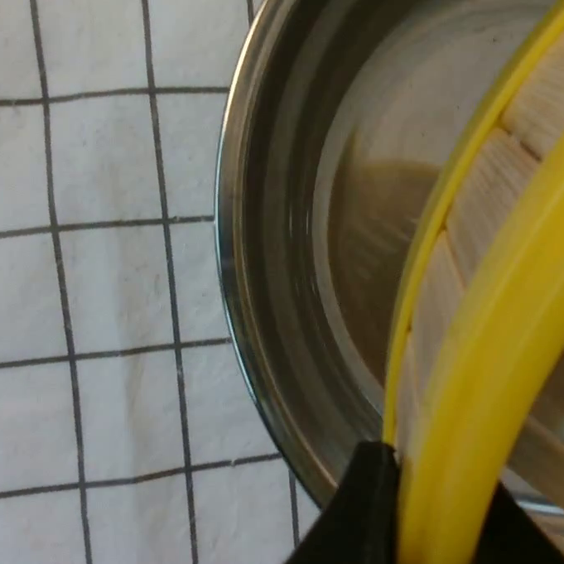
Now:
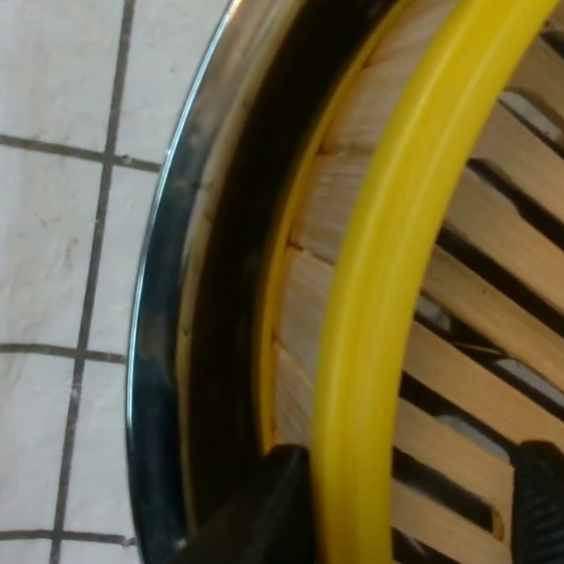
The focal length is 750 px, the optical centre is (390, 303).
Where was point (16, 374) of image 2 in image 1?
[141, 368]
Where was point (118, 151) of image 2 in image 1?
[170, 215]
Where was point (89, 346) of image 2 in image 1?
[181, 340]
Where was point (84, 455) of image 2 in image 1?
[194, 410]
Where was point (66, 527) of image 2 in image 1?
[194, 461]
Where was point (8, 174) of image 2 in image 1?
[110, 245]
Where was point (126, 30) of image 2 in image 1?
[159, 143]
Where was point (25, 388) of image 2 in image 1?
[148, 376]
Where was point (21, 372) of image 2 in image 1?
[144, 366]
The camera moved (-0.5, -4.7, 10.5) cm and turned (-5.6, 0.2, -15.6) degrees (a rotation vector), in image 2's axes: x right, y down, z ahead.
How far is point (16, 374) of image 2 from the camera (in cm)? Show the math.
In image 1: (141, 368)
Lens distortion: small
With the camera's turn undone = (141, 368) rotated by (5.6, -0.2, 15.6) degrees = (140, 226)
Parallax in y = 226 - 374 = -148 px
Pixels from centre = 226 - 303 = -77 px
Depth = (focal length * move down - pixels from centre * move ahead) / parallax = (750 * (-4.7) - (-77) * 10.5) / (-148) = (-3525 - (-808.5)) / (-148) = -2716.5 / (-148) = 18.4 cm
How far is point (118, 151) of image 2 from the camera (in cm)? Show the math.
In image 1: (170, 215)
Lens distortion: small
With the camera's turn undone = (170, 215) rotated by (5.6, -0.2, 15.6) degrees = (205, 82)
Parallax in x = 205 - 118 = 87 px
Pixels from centre = 205 - 390 = -185 px
Depth = (focal length * move right - pixels from centre * move ahead) / parallax = (750 * (-0.5) - (-185) * 10.5) / 87 = (-375 - (-1942.5)) / 87 = 1567.5 / 87 = 18.0 cm
